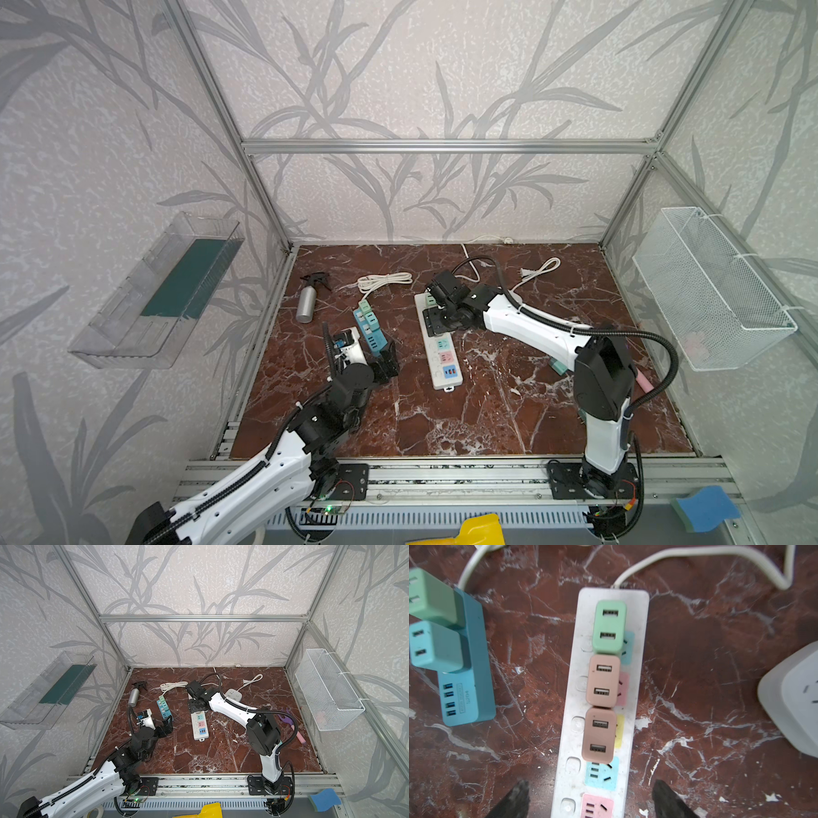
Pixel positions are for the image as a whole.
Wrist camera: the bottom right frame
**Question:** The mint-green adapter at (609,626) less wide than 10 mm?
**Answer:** no

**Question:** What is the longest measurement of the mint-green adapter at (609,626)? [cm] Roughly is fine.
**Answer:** about 4 cm

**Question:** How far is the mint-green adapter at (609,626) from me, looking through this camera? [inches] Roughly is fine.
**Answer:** about 5 in

